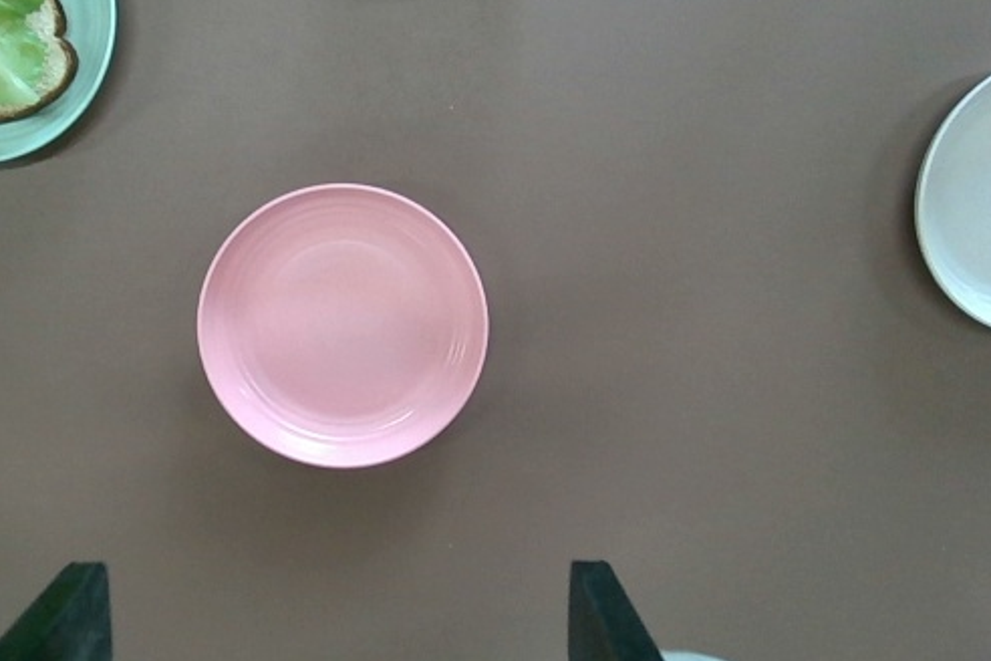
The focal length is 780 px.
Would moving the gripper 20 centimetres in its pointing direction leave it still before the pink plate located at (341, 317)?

Yes.

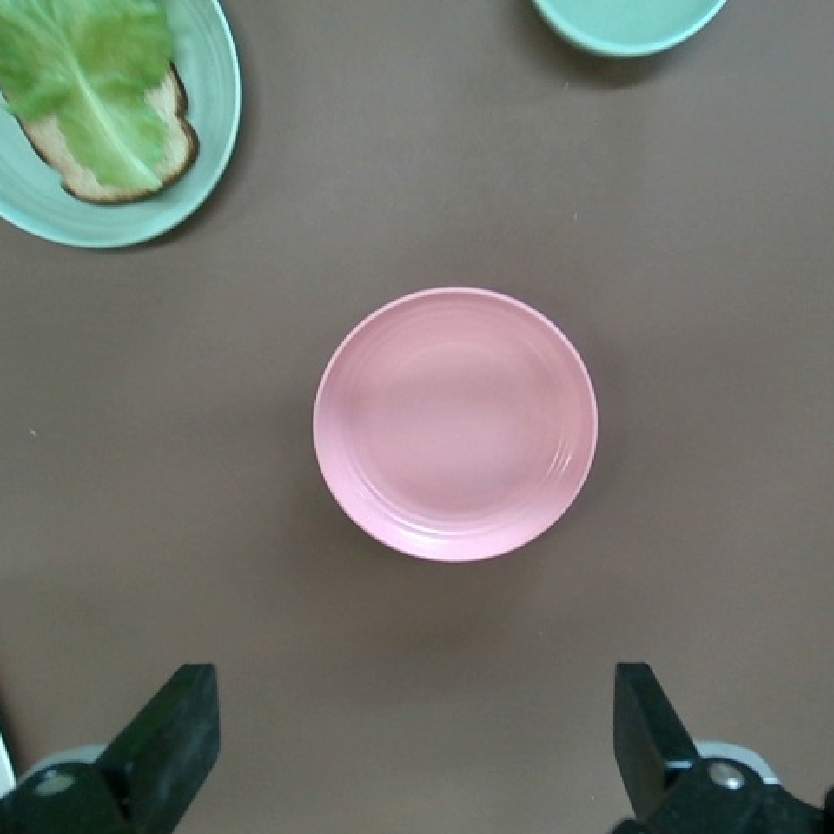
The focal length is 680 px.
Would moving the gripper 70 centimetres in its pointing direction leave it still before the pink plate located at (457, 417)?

No.

